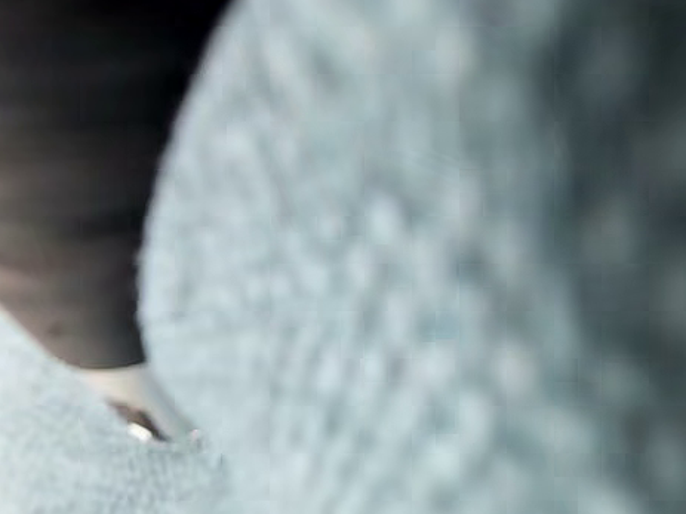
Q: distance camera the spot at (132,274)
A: 69mm
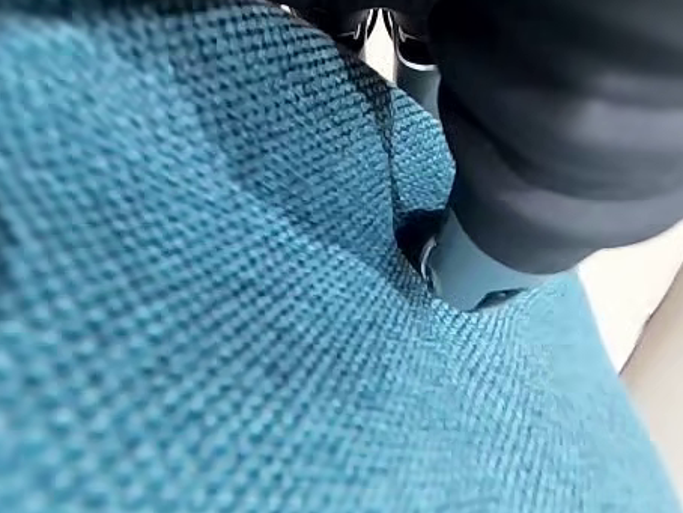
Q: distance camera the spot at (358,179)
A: 88mm
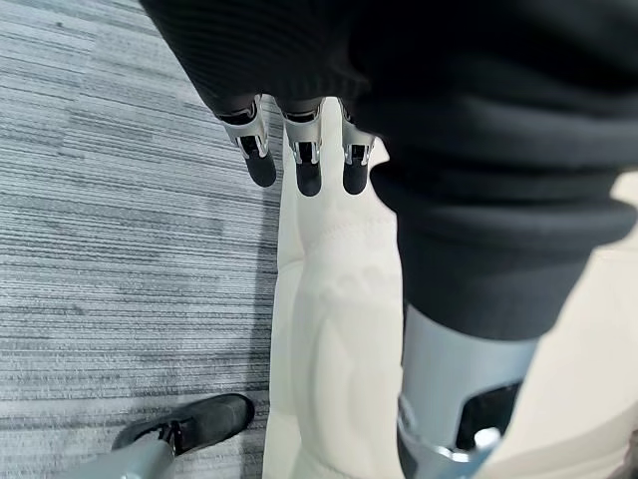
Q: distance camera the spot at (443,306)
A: 64mm
